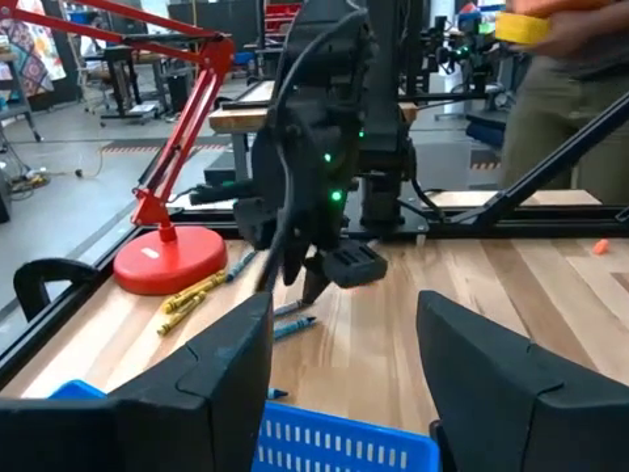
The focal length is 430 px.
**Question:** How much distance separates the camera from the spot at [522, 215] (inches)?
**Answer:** 24 inches

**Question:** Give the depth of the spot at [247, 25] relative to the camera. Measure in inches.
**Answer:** 195 inches

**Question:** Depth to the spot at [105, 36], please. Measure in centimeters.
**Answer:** 45 centimeters

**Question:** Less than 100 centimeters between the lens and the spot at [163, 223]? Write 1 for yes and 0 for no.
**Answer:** 1

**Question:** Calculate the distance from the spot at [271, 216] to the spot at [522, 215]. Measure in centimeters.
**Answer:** 42 centimeters

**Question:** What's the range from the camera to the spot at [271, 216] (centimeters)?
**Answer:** 37 centimeters

